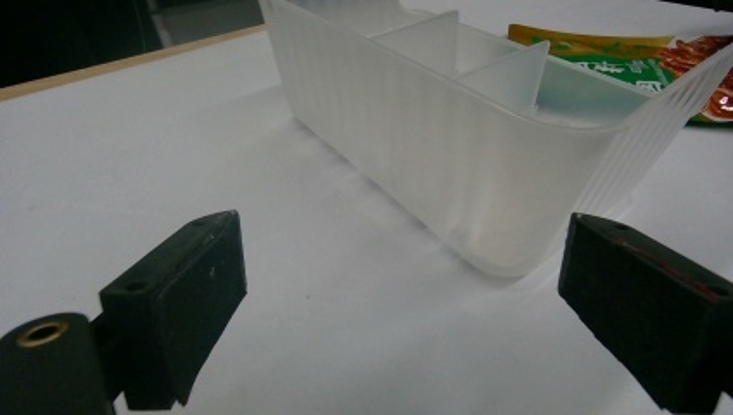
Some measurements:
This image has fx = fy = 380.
- the pouch near 623,66 depth estimate: 320 mm
- the spot at 336,178 camera distance: 244 mm
- the pouch near 623,66 distance from the spot at 284,149: 296 mm
- the spot at 89,42 or the spot at 415,140 farther away: The spot at 89,42
- lens-to-spot at 284,149 distance: 269 mm
